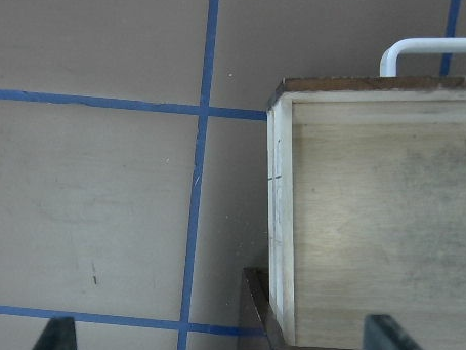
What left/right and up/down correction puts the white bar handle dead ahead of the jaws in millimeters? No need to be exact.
166 mm right and 114 mm up.
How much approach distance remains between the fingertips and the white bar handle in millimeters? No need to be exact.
224 mm.
